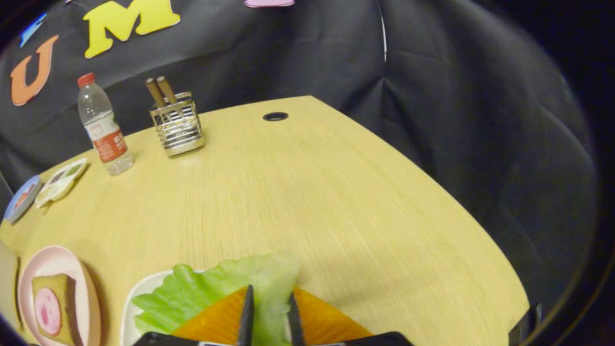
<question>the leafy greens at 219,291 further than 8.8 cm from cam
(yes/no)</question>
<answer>yes</answer>
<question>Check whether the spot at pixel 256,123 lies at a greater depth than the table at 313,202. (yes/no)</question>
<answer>yes</answer>
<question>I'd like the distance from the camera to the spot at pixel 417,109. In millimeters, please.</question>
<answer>663 mm</answer>
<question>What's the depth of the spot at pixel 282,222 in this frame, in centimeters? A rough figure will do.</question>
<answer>22 cm</answer>
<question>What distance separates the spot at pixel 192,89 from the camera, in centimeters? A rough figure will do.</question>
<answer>59 cm</answer>
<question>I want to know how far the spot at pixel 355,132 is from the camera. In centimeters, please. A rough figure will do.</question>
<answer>41 cm</answer>
